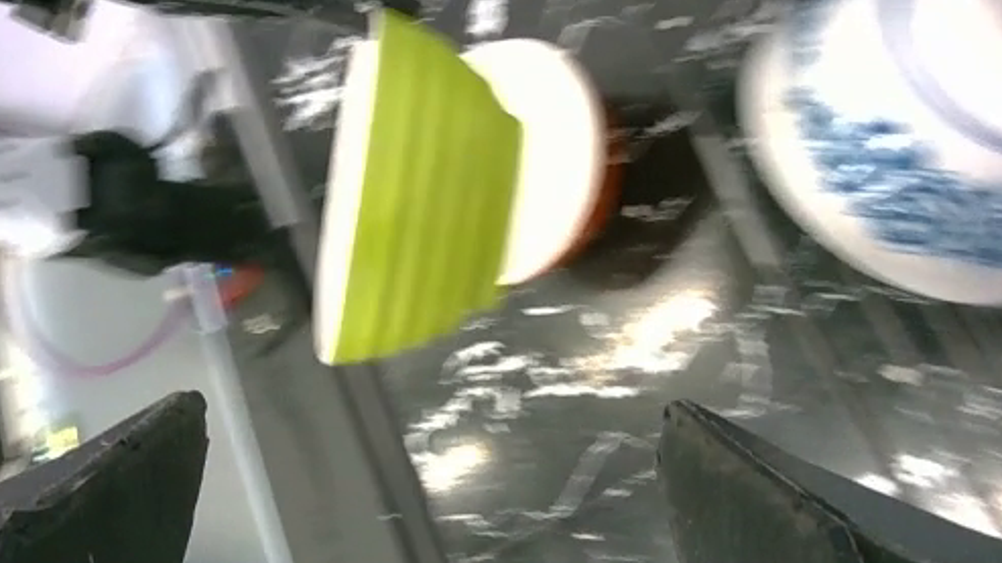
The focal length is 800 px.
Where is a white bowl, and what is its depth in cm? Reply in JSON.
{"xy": [907, 106], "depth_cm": 20.5}
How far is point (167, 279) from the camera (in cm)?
70.4
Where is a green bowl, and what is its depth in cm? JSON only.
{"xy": [429, 143], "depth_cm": 20.4}
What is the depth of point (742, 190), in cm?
35.1
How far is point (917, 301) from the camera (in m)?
0.30
